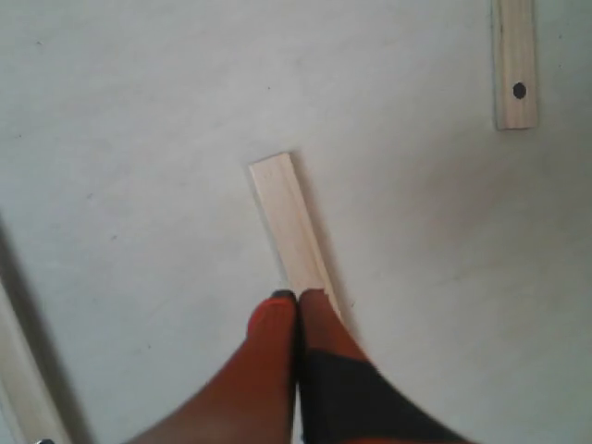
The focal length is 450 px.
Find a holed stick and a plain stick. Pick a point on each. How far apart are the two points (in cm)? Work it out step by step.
Holed stick: pixel (514, 55), depth ≈ 21.1 cm
Plain stick: pixel (289, 216), depth ≈ 19.5 cm
Gap across the image ≈ 12.7 cm
Depth gap = 21.1 − 19.5 = 1.6 cm
Total distance = √(gap across the image² + depth gap²) = √(12.7² + 1.6²) = 12.8 cm
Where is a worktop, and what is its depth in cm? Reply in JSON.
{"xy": [139, 139], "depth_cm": 18.1}
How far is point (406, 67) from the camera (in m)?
0.20
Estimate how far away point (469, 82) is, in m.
0.21
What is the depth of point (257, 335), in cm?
9.1
